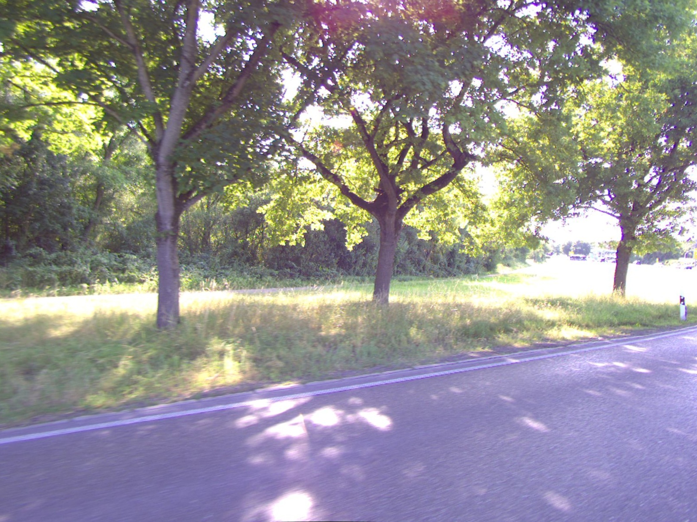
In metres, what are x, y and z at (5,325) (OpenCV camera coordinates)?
(-6.20, 1.13, 7.47)

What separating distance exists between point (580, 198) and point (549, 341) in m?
14.0

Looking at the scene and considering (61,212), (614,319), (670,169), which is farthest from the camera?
(61,212)

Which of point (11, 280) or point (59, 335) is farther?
point (11, 280)

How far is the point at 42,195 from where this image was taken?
20510 millimetres

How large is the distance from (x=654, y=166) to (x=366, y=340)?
62.6 feet

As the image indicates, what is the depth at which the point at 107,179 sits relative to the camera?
24.5m

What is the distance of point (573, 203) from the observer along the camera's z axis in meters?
19.5

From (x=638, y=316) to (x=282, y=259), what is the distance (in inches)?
855

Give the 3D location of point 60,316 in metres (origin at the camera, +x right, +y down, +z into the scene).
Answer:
(-6.61, 1.21, 9.53)

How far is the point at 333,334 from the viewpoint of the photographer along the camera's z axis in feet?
27.0

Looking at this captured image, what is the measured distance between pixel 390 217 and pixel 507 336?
670cm

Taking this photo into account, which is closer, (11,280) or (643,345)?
(643,345)

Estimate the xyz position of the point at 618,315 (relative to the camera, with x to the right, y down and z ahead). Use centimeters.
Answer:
(831, 161, 1362)

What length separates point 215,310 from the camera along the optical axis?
29.3 feet

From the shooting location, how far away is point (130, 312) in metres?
9.88

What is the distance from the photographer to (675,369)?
21.8 feet

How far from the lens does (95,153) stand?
28585 millimetres

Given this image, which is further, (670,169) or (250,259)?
(250,259)

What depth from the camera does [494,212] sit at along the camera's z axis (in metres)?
20.9

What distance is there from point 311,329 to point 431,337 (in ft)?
8.13

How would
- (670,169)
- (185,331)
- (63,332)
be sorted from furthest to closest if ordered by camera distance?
(670,169), (63,332), (185,331)

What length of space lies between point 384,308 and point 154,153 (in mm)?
7274
